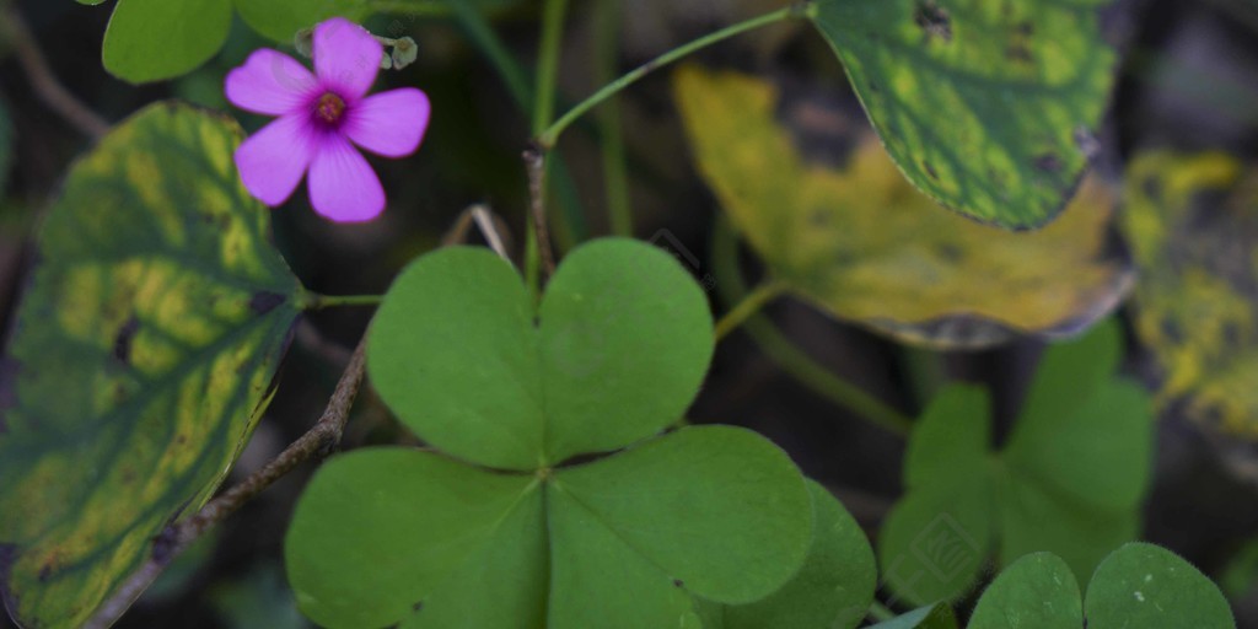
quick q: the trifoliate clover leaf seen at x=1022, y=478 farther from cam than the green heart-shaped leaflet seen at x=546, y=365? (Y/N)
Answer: Y.
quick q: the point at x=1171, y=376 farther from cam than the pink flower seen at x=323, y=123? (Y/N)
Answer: Y.
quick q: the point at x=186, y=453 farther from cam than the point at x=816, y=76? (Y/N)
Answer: N.
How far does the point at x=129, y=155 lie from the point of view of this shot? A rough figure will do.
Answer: About 13 centimetres.
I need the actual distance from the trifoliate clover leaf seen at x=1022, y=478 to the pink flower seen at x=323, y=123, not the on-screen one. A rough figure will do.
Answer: About 8 centimetres.
